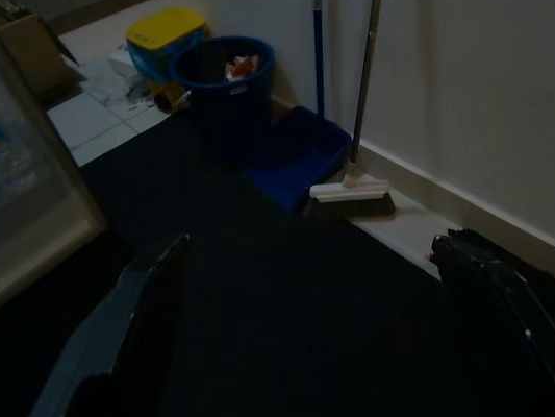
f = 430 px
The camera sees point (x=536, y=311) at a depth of 76 millimetres.
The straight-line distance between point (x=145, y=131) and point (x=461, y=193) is 967 millimetres.
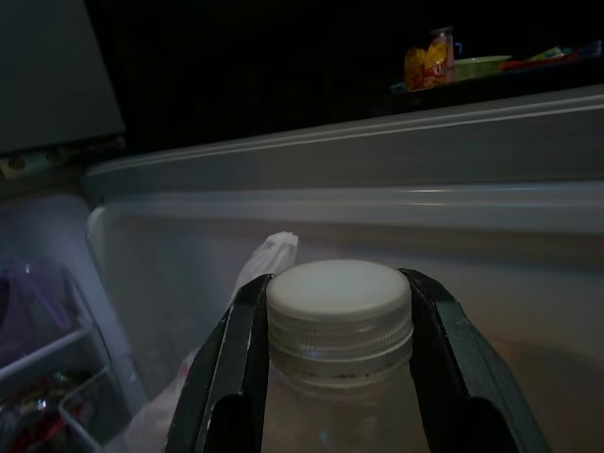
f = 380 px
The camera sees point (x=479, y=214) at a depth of 129 millimetres.
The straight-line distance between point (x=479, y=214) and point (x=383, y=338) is 70 millimetres.
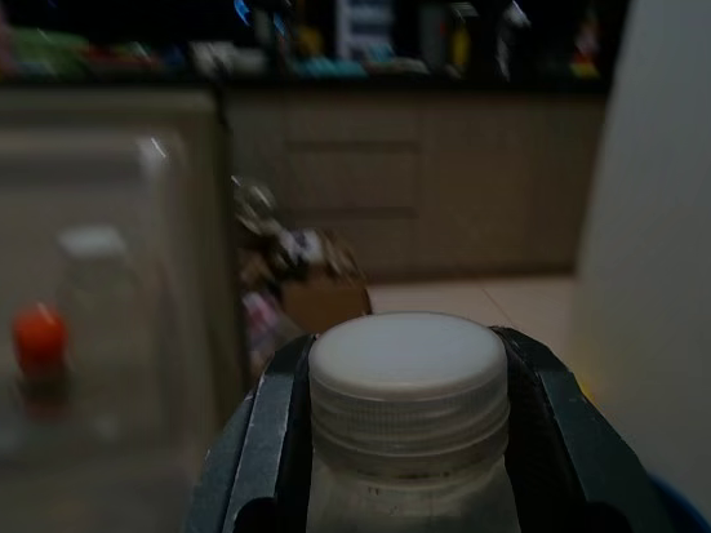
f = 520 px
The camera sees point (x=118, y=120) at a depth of 353 millimetres.
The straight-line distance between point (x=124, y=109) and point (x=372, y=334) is 331 millimetres.
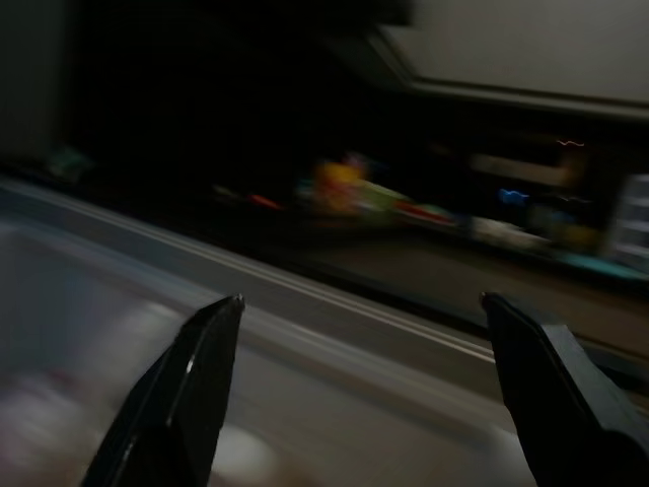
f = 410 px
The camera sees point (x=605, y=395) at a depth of 68 millimetres.
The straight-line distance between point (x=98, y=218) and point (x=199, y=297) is 117 millimetres.
